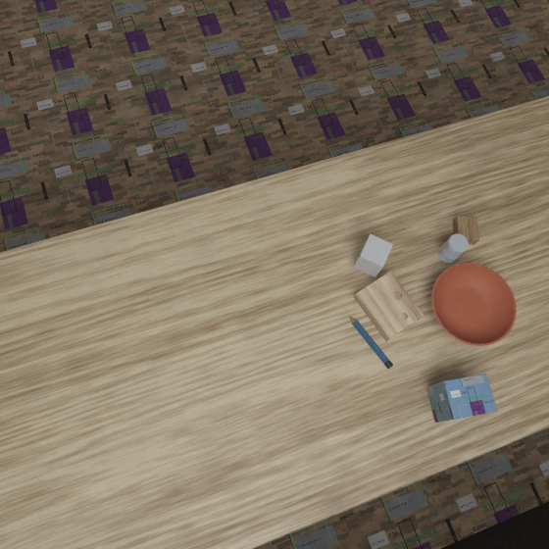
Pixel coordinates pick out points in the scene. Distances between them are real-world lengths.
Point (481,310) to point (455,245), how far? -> 4.3 inches
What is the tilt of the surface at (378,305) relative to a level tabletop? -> 0°
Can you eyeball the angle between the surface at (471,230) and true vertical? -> 90°
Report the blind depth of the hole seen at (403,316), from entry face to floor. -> 0.2 inches
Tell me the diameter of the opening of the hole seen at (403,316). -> 0.5 inches
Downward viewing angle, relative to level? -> 70°
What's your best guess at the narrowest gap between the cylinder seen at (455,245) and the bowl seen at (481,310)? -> 0.5 inches
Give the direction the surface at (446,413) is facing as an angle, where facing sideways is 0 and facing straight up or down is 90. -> 0°
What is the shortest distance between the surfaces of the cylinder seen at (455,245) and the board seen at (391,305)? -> 3.5 inches
